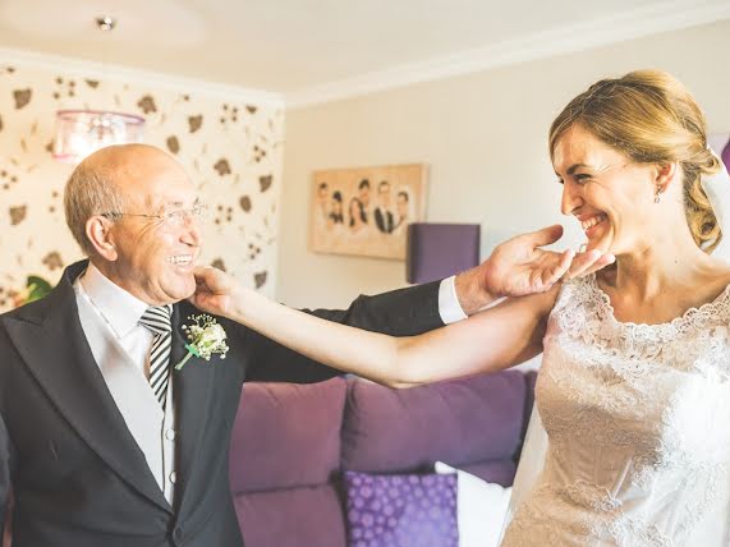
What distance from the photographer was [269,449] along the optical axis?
2.75 m

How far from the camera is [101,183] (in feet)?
4.81

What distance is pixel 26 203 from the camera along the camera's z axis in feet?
15.2

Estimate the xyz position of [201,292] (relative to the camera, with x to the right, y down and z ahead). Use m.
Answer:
(-0.36, 0.04, 1.58)

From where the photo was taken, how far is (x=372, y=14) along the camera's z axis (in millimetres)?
3582

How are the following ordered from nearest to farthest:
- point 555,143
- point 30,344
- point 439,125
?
1. point 30,344
2. point 555,143
3. point 439,125

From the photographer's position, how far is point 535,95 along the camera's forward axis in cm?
402

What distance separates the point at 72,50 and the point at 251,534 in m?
3.24

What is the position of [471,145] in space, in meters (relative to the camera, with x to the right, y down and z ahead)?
(0.60, -0.73, 4.34)

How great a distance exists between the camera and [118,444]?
52.7 inches

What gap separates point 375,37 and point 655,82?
2716 millimetres

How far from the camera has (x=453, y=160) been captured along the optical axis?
444 centimetres

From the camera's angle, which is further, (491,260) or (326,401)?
(326,401)

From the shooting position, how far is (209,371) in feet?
4.89

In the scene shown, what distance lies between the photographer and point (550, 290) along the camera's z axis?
5.64 ft

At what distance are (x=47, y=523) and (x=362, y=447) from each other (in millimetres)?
1699

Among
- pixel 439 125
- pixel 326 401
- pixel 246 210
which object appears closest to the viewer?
pixel 326 401

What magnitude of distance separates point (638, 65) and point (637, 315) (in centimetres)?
244

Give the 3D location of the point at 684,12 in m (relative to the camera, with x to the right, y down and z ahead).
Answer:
(1.37, -1.13, 3.42)

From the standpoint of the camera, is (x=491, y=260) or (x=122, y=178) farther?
(x=491, y=260)

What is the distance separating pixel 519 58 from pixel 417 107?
78cm

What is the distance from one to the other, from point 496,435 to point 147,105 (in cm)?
331

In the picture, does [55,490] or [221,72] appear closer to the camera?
[55,490]
